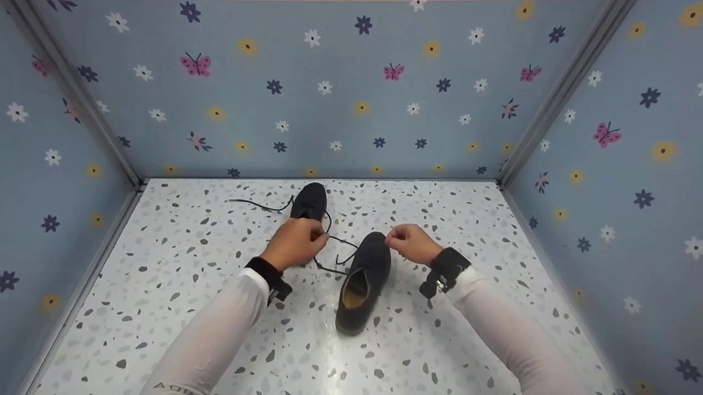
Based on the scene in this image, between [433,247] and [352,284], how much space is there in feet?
0.656

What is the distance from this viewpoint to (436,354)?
609 mm

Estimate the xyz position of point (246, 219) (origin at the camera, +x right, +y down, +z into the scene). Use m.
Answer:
(-0.310, 0.049, 0.790)

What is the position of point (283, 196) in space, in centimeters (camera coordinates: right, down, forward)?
(-22.8, -1.5, 86.2)

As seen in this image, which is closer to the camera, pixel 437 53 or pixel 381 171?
pixel 437 53

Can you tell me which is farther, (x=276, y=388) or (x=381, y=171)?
(x=381, y=171)

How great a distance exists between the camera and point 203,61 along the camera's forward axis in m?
0.662

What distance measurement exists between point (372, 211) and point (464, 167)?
381 millimetres

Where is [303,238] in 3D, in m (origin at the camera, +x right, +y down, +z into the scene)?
(-0.103, 0.069, 0.534)

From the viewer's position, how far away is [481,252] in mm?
802

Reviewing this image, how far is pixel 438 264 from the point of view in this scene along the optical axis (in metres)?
0.555

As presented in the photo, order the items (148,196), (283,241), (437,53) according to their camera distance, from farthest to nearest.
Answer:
(148,196) > (437,53) > (283,241)

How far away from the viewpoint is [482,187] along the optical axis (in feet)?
3.218

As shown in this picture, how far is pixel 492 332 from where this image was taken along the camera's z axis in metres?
0.462

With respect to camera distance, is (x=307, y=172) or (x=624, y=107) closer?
(x=624, y=107)

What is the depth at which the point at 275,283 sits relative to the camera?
0.493 meters

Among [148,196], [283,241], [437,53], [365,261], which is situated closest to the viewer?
[283,241]

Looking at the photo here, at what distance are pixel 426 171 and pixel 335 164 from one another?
1.027ft

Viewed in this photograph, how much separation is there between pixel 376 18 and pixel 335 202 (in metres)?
0.479

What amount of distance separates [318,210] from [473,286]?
417 millimetres

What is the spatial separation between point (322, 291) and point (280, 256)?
8.47 inches

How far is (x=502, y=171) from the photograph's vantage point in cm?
102.5

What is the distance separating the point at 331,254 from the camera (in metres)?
0.746
